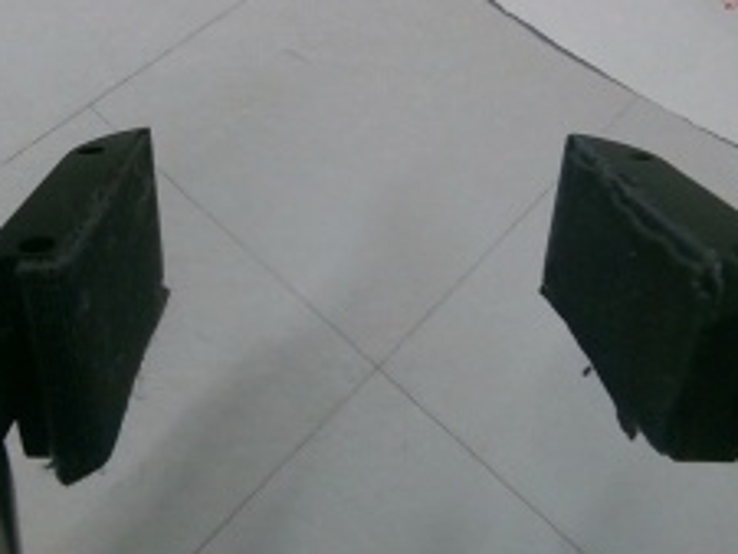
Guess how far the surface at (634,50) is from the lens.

19 cm

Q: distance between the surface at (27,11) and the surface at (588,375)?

16 cm

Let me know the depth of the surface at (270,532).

12 cm

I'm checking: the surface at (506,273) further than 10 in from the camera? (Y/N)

N

